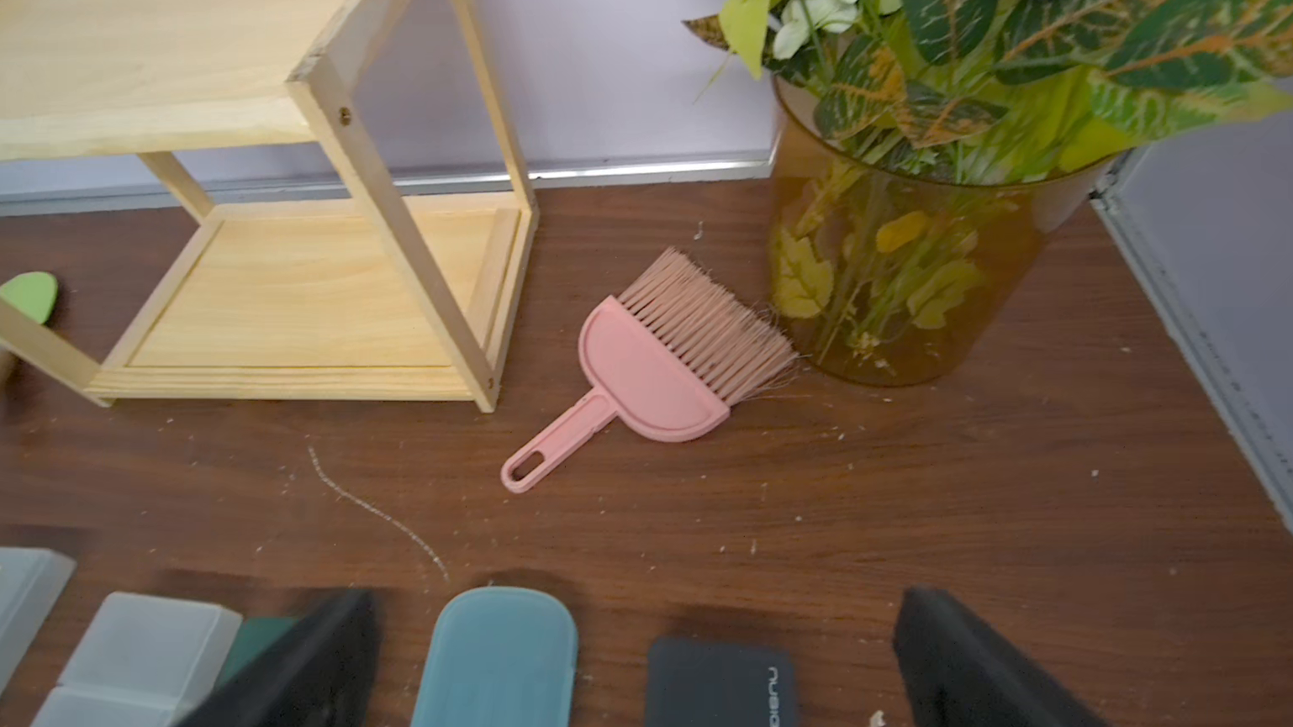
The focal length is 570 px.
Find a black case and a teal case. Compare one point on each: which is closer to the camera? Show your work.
Black case: at (719, 721), depth ≈ 25.6 cm
Teal case: at (496, 687), depth ≈ 28.3 cm
Depths: 25.6 < 28.3
Closer: black case
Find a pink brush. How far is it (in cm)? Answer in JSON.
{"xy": [653, 364], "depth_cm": 39.4}
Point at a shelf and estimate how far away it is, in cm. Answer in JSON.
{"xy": [69, 49], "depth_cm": 27.3}
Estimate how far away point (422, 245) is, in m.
0.289
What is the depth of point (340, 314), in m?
0.419
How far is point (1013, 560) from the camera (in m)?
0.300
